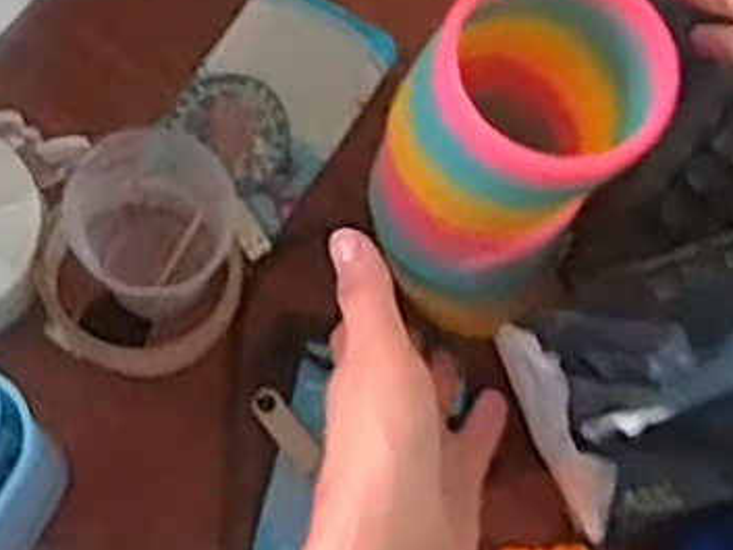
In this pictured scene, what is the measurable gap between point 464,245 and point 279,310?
0.305 feet

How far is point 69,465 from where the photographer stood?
55.1cm

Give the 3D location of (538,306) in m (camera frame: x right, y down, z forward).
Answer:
(0.069, 0.012, 0.541)

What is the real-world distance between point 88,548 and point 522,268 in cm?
21.3

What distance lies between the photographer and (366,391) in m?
0.415

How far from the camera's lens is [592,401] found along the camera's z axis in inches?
19.01

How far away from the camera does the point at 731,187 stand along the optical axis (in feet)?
1.826

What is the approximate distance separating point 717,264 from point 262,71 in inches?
8.67

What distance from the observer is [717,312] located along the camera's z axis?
0.494m

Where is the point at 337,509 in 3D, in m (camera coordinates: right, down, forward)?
(-0.009, 0.069, 0.393)

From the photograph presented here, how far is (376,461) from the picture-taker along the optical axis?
0.398 m

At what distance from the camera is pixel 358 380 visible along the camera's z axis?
42.1cm

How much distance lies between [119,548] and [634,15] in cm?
29.4

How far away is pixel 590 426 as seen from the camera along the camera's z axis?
0.477 metres

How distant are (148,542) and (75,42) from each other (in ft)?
0.796

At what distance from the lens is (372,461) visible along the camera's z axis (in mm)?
398

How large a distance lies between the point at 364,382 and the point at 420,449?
0.029 meters

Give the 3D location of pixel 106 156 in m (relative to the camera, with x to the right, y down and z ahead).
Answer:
(-0.102, -0.046, 0.507)
